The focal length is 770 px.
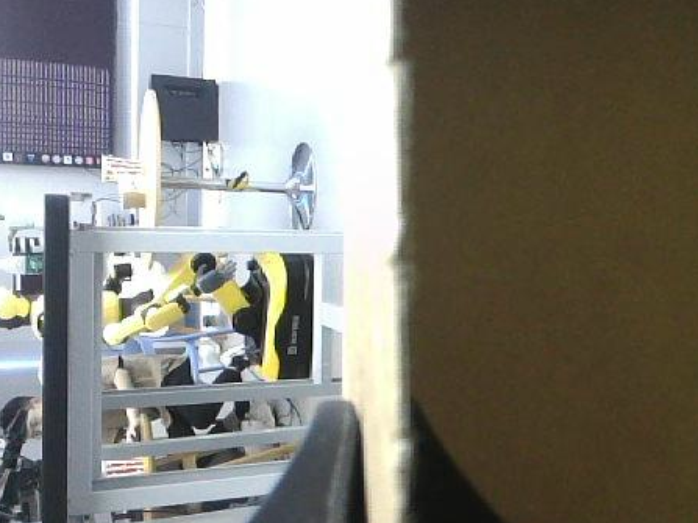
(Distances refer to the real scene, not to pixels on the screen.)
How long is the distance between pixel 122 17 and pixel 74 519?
4174 mm

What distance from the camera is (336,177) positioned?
3.128 meters

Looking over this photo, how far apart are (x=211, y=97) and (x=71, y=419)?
361.8 cm

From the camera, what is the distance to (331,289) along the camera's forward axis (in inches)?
115.62

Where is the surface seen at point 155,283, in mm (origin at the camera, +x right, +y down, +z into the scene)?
(-889, 100, 3573)

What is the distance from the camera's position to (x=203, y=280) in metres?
3.473

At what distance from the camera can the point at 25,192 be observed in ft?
16.799

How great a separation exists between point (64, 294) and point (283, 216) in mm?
2160

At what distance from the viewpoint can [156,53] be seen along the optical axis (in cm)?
530.7

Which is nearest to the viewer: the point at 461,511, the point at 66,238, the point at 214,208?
the point at 461,511

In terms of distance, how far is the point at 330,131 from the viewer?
10.493ft

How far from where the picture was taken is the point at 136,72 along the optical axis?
527.5cm

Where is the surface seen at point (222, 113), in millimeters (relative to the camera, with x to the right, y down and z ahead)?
(-809, -952, 4949)

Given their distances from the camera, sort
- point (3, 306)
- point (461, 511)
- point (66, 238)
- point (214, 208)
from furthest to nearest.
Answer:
point (214, 208) > point (3, 306) > point (66, 238) > point (461, 511)

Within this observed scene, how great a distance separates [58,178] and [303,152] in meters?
2.420

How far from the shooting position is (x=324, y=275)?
2957 millimetres

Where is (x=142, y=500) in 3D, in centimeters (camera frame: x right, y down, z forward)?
(-48.4, 56.2, 184.4)

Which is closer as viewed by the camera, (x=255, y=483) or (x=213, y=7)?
(x=255, y=483)

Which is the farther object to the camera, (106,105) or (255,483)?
(106,105)

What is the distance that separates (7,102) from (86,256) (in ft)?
12.946

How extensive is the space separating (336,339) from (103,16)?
337.4 cm

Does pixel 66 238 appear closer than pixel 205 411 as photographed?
Yes

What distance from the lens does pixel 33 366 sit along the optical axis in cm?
519.1
